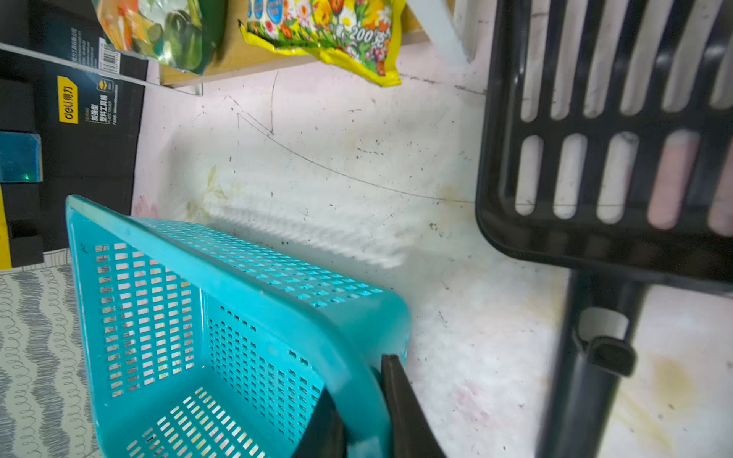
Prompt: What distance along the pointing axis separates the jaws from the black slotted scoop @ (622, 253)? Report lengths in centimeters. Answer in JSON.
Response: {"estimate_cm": 2.3}

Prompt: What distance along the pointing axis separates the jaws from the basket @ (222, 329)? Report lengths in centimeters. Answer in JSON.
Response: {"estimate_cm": 13.6}

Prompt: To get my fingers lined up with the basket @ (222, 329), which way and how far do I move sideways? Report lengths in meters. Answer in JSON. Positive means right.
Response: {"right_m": -0.153}

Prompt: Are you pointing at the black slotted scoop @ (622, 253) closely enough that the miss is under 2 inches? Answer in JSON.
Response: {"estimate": false}

